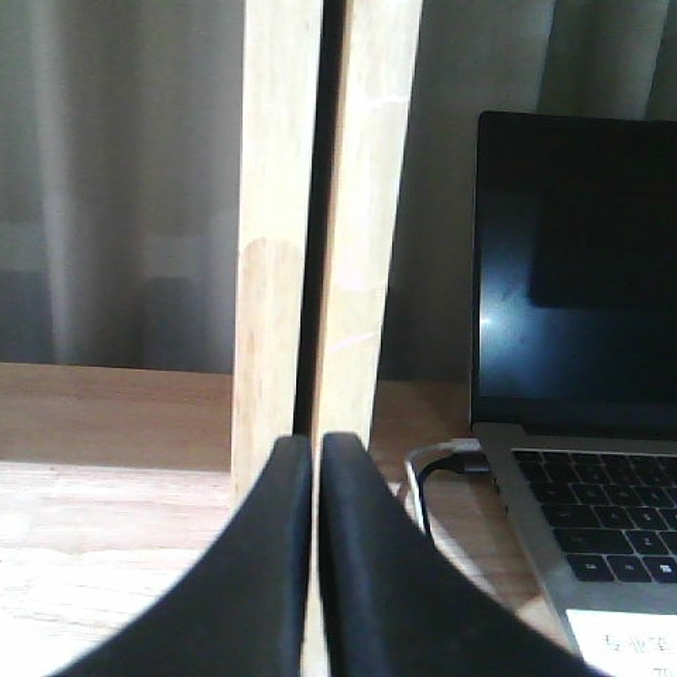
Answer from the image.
Seen from the camera, the wooden post at (325, 227) lies at a depth of 8 in.
Judging by the wrist camera, the tool tip reaches alignment with the wooden post at (325, 227) by moving up.
